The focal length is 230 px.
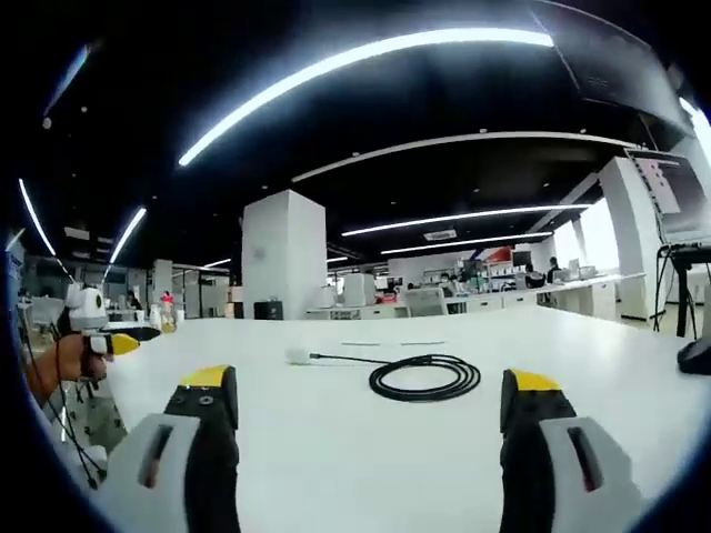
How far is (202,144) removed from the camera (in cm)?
180.3

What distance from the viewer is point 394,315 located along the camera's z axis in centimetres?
255.4

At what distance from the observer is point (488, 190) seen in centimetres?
387.6

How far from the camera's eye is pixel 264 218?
336.4 centimetres

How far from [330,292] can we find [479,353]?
2749 millimetres

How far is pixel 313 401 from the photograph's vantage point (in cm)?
26.5

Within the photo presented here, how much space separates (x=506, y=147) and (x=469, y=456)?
3.715 m

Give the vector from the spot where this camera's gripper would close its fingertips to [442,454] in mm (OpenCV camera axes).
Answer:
(47, 89, 7)

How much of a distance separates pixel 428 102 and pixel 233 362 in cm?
278.1

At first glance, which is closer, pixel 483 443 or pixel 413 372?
pixel 483 443

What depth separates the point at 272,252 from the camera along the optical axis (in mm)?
3235

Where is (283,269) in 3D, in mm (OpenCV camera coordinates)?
(-1181, -23, 3138)

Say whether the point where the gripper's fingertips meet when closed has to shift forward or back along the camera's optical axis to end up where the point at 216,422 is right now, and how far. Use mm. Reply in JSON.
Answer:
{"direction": "back", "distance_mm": 68}

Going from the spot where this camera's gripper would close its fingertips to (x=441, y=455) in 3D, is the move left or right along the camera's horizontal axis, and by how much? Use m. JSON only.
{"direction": "right", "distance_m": 0.046}

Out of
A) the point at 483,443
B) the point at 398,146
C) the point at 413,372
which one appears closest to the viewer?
the point at 483,443

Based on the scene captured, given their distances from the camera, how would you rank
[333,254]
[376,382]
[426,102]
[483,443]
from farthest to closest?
[333,254]
[426,102]
[376,382]
[483,443]

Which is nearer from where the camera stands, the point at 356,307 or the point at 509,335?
the point at 509,335

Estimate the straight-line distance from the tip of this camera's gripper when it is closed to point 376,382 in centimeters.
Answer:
21.9

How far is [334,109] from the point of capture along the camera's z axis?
2.096 m

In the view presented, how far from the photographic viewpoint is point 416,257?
229.58 inches

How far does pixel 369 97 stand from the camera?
1961mm

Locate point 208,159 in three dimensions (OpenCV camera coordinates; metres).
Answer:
(-2.178, -1.521, 2.368)

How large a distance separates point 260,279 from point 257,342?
2846 millimetres

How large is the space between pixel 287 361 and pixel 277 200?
11.042 feet

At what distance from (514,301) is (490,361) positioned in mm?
2207

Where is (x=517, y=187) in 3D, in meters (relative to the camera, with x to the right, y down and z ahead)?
(2.885, -1.626, 3.662)

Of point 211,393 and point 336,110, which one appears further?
point 336,110
